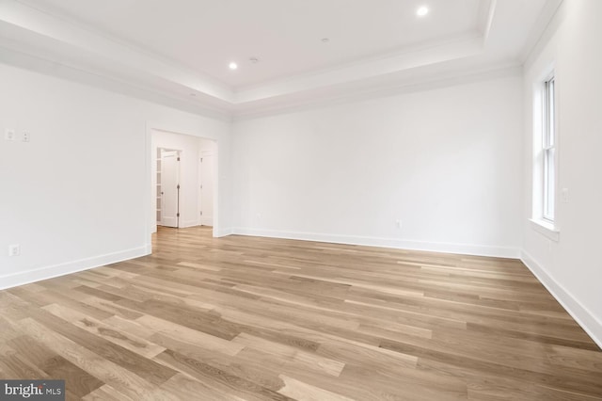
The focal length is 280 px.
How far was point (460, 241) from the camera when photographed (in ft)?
14.9

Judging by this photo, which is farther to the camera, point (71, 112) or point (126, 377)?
point (71, 112)

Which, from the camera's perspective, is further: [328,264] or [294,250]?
[294,250]

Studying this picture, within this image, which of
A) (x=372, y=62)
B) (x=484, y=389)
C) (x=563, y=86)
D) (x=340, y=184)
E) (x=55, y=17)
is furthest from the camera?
(x=340, y=184)

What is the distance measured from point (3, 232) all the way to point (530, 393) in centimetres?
485

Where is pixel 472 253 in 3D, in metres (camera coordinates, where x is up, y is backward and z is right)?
(-0.84, -4.43, 2.71)

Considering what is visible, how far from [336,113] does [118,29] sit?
361 cm

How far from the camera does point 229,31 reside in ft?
12.0

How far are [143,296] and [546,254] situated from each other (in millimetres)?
4288

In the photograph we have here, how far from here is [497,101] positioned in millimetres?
4270

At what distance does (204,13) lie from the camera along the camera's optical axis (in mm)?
3266

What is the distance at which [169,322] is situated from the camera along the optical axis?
7.38ft

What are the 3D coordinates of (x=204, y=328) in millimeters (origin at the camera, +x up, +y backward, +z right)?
(-980, -2158, -741)

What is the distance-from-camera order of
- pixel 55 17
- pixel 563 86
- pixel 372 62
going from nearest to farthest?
pixel 563 86 < pixel 55 17 < pixel 372 62

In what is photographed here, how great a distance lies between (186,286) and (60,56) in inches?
130

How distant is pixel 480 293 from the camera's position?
2.85 meters

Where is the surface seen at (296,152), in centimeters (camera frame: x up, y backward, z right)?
(101, -594, -9)

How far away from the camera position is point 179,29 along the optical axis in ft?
11.7

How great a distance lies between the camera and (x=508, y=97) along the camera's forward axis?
165 inches

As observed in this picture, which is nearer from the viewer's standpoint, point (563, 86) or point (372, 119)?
point (563, 86)

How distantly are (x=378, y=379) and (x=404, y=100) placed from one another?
453cm

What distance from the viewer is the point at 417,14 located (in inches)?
132

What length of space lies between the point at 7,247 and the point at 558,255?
5.84 metres
